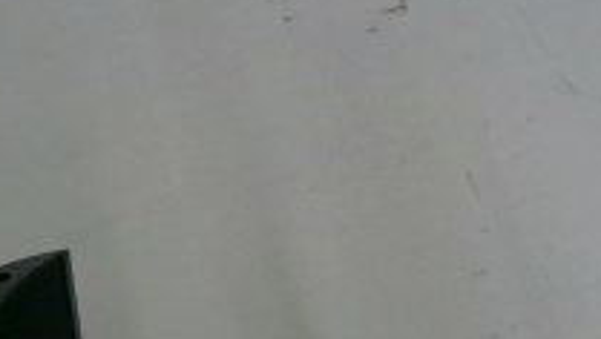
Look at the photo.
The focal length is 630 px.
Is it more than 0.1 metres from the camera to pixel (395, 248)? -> Yes.
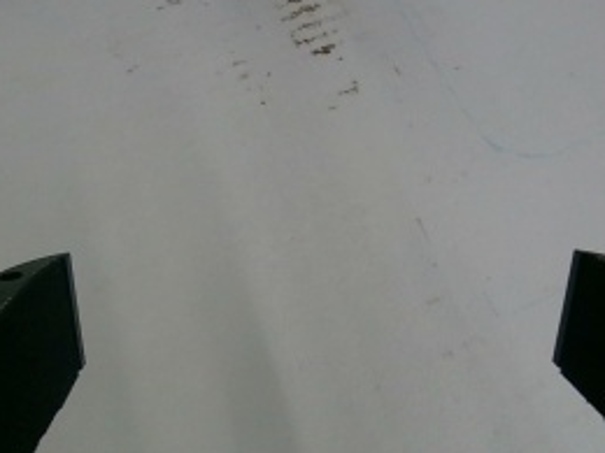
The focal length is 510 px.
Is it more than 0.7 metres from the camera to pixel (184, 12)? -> No.
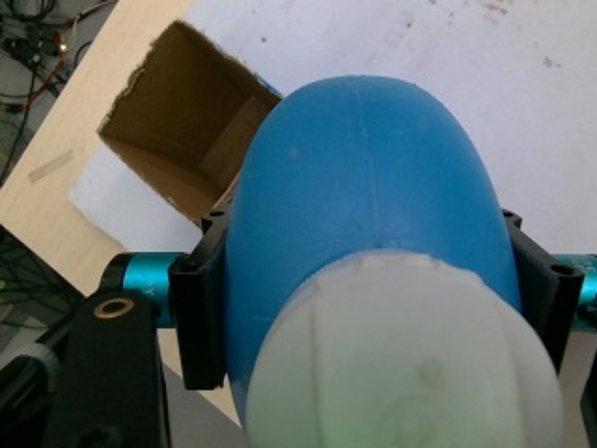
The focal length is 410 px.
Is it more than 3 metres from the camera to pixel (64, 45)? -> No.
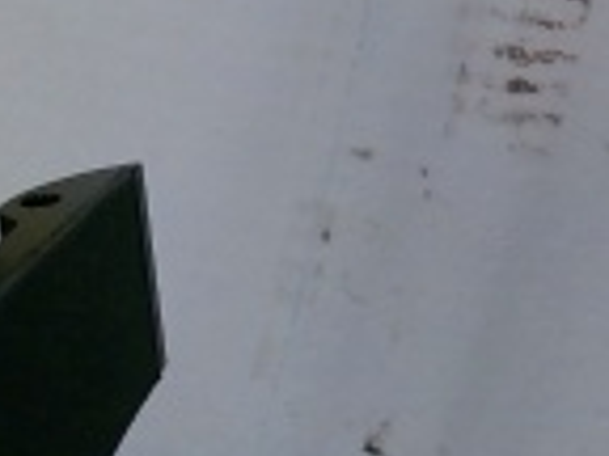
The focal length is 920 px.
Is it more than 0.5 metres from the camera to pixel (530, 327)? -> No.
